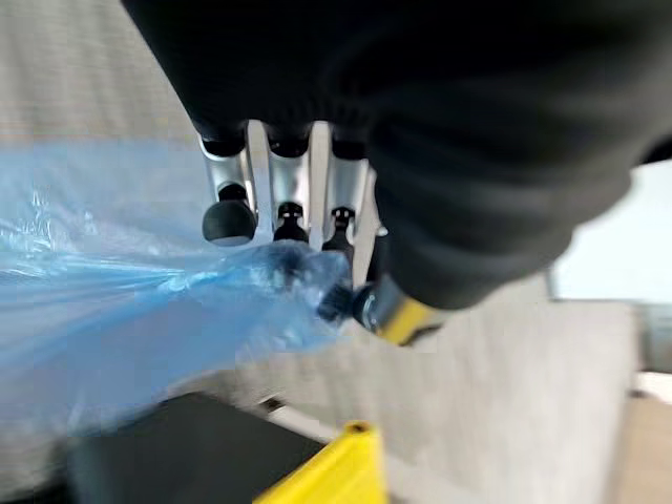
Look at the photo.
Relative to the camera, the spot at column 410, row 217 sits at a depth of 6.2 cm.
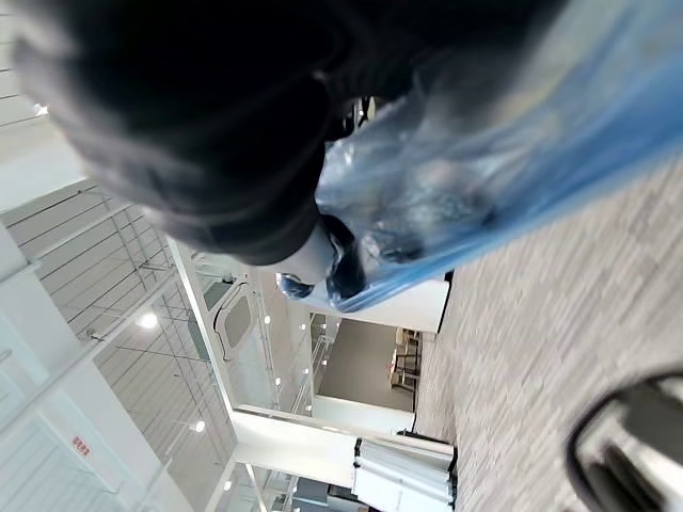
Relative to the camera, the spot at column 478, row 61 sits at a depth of 7.1 cm.
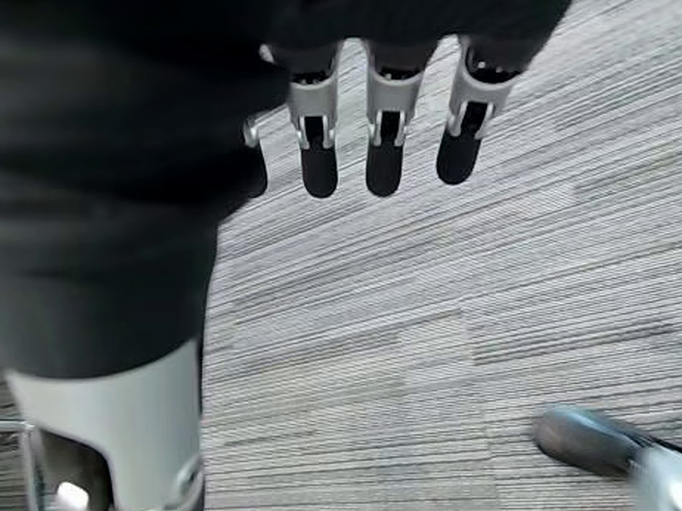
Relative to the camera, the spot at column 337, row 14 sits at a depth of 6.9 cm.
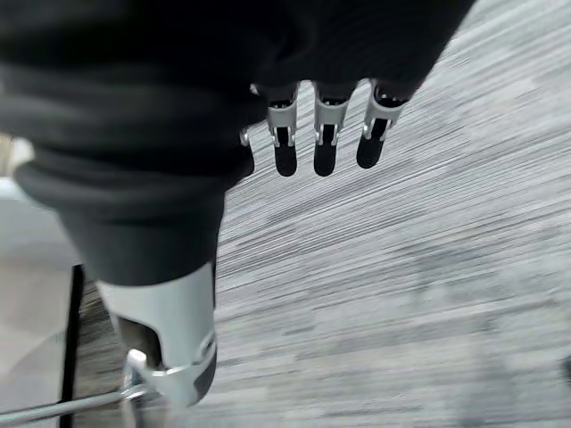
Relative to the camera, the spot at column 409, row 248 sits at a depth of 58.1 cm.
